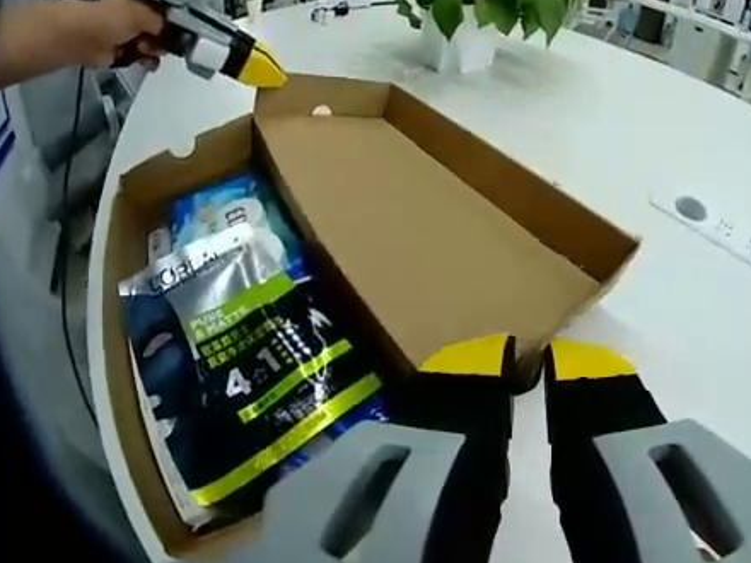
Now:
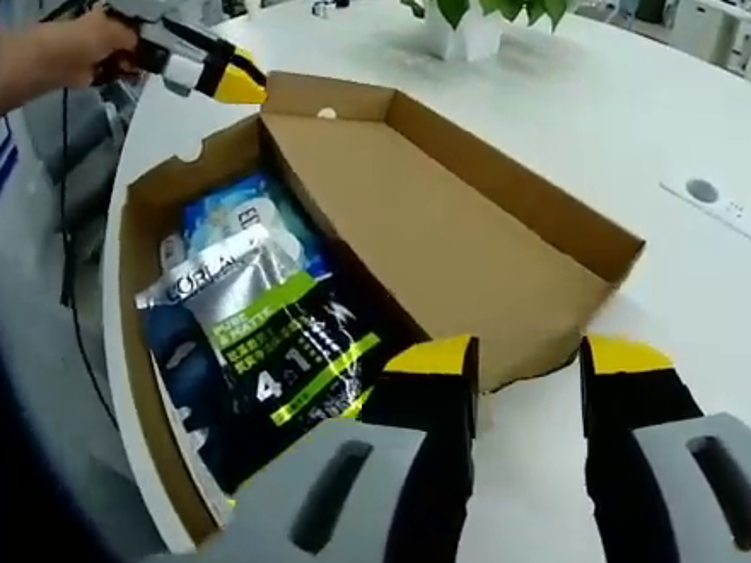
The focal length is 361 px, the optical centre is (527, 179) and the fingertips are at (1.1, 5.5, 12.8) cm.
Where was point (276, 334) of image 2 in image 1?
[250, 332]
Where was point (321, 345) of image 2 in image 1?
[293, 347]
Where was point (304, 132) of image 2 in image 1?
[296, 132]
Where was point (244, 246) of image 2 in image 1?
[228, 243]
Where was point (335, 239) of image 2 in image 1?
[315, 243]
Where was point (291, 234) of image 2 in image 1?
[275, 235]
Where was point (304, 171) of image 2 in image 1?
[290, 173]
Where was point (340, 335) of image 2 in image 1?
[313, 338]
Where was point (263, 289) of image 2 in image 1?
[243, 287]
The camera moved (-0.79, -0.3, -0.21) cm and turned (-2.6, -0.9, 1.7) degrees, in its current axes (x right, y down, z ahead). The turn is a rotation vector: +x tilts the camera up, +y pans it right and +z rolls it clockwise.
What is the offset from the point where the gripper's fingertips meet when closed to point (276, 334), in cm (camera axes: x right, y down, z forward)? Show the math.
In image 1: (250, 332)
Lens distortion: too large to triangulate
Depth ≈ 13.8 cm
Right of the camera ≈ -12.8 cm
Down from the camera ≈ 7.9 cm
From the fingertips = (right, down, depth) - fingertips = (-12.8, 7.9, 13.8) - (1.1, 5.5, 12.8) = (-13.9, 2.4, 1.0) cm
Would closing now pinch that exact spot? no
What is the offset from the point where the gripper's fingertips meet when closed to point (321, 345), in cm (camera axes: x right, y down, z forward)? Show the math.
In image 1: (293, 347)
Lens distortion: too large to triangulate
Depth ≈ 14.1 cm
Right of the camera ≈ -10.0 cm
Down from the camera ≈ 8.1 cm
From the fingertips = (right, down, depth) - fingertips = (-10.0, 8.1, 14.1) - (1.1, 5.5, 12.8) = (-11.1, 2.6, 1.3) cm
Would closing now pinch that exact spot? no
